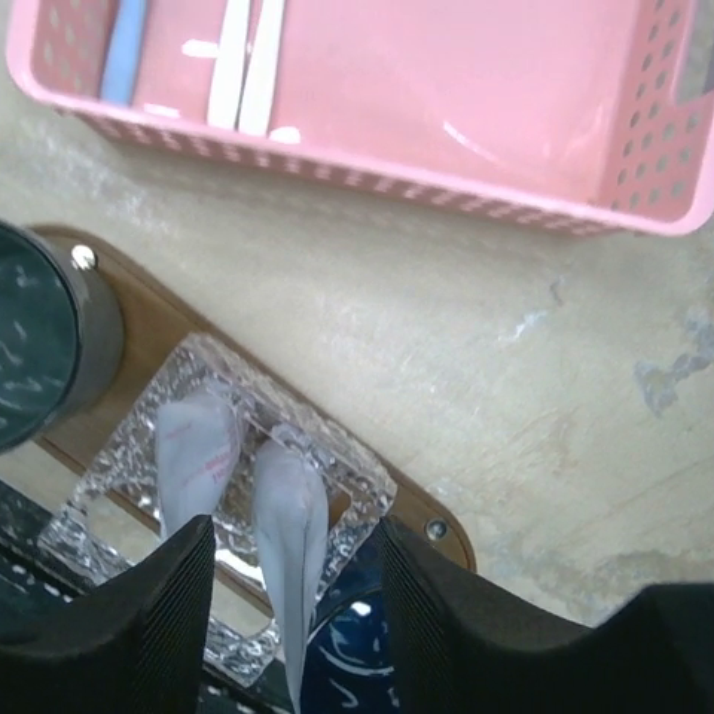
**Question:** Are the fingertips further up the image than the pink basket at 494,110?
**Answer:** No.

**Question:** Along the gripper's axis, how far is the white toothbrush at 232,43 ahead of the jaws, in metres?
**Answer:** The white toothbrush at 232,43 is 0.268 m ahead.

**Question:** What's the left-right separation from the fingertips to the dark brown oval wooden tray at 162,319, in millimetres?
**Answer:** That's 67 mm to the left.

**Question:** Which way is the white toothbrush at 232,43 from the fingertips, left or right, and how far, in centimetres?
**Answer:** From here, 3.2 cm to the left.

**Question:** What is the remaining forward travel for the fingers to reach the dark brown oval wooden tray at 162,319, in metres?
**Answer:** 0.168 m along the approach axis.

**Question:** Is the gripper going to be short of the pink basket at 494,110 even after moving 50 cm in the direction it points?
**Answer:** no

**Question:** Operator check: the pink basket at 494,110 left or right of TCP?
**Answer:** The pink basket at 494,110? right.

